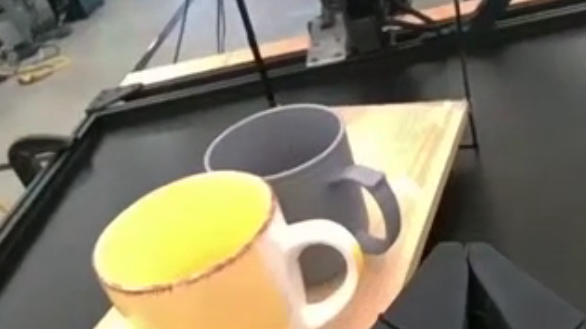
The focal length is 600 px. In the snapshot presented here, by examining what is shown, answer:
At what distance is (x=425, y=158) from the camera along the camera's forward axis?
0.471 m

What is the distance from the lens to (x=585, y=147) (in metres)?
0.488

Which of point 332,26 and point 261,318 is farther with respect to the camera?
point 332,26

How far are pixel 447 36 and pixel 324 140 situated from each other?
0.426 m

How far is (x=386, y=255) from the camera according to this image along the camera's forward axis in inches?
14.95

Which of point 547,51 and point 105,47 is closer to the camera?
point 547,51

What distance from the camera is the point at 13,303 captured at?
553mm

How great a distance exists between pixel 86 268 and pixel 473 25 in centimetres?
51.6

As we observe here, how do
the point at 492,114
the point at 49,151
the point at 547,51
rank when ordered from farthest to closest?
the point at 49,151 > the point at 547,51 > the point at 492,114

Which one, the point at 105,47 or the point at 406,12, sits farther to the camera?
the point at 105,47

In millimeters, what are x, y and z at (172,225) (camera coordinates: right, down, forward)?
(-59, 31, 321)

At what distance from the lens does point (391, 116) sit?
1.794ft

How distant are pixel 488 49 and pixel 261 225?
53.4 centimetres

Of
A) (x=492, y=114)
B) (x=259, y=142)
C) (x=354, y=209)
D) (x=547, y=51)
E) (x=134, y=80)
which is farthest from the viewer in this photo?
(x=134, y=80)

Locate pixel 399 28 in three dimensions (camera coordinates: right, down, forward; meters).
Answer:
(0.138, -0.175, 0.767)

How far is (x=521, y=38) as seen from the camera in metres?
0.710

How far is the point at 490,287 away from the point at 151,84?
847mm

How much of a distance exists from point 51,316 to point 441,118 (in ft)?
1.174

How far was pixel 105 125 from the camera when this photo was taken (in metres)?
0.830

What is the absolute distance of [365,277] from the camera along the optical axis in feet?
1.209

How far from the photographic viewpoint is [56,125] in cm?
323.2

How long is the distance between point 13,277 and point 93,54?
371.6 centimetres

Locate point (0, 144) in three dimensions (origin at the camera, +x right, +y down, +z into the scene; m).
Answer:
(-1.373, -0.098, 3.212)
